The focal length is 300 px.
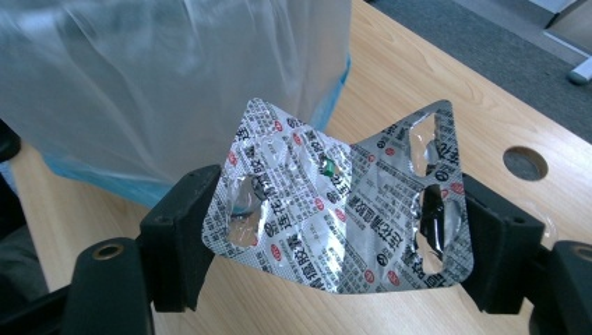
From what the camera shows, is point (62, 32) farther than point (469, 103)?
No

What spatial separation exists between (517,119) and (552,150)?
0.180ft

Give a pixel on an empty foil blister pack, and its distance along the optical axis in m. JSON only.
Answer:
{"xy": [342, 210], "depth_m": 0.083}

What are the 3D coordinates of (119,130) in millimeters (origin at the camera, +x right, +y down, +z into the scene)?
(-85, -18, 146)

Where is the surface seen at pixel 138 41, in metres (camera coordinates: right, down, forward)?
(-0.056, -0.045, 0.107)

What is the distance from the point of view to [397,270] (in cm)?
6.9

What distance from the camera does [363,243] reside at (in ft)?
0.249

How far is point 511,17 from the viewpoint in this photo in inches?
56.45

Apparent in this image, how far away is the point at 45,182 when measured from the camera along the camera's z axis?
38.4 cm

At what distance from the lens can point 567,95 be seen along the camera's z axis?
1.181 metres

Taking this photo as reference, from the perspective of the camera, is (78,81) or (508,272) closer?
(508,272)

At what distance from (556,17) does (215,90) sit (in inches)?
72.19

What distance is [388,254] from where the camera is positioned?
0.072 m

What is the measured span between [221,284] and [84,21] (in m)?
0.269

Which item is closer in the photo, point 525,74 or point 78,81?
point 78,81

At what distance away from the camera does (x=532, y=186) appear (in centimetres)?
34.8

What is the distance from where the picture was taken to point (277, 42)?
127mm

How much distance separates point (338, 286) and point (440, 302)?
0.897 ft
